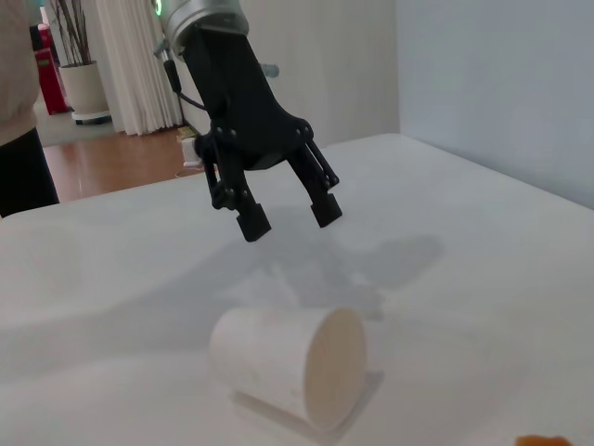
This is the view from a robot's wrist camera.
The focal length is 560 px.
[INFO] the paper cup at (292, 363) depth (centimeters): 31
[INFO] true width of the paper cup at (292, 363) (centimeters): 6
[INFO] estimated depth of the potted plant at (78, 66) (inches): 147
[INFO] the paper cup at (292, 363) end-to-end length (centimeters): 10
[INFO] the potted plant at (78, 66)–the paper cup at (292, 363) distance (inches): 153
